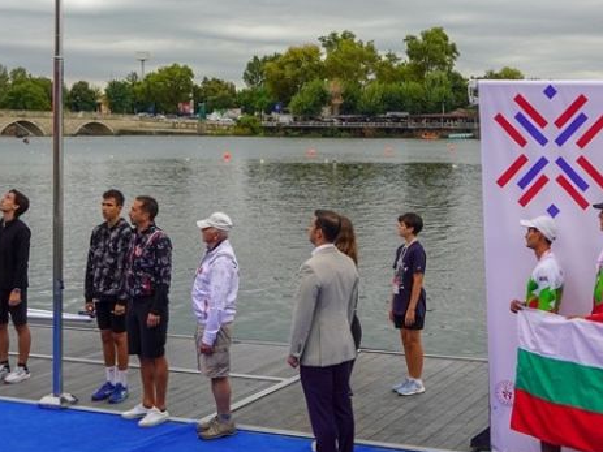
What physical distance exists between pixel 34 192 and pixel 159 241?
49.9m

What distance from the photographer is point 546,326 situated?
7.32m

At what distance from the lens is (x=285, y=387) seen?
1071 cm

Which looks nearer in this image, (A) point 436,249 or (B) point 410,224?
(B) point 410,224

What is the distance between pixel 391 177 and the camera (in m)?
61.9

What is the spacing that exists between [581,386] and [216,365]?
10.6 ft

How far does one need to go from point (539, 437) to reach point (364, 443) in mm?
1848

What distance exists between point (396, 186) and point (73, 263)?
26.4 m

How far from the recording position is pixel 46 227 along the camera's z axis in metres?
40.5

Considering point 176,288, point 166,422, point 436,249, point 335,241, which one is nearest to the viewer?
point 335,241

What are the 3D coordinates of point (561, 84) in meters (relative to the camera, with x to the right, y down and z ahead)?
(2.06, -1.13, 7.61)

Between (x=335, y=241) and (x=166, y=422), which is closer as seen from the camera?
(x=335, y=241)

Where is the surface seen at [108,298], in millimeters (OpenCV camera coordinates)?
(-1860, 710, 10281)

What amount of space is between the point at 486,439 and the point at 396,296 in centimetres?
212

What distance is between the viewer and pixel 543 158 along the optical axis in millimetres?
7678

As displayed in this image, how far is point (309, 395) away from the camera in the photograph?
765 cm

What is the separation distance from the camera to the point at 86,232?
3893cm

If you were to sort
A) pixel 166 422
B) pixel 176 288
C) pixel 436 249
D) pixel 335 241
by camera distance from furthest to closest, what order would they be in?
pixel 436 249 > pixel 176 288 > pixel 166 422 > pixel 335 241

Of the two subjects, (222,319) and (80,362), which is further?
(80,362)

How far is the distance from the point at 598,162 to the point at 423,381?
4097 mm

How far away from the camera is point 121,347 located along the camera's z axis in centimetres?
1060

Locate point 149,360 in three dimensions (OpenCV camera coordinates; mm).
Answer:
(-1362, 1227, 9541)

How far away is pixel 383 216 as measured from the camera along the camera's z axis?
4048cm
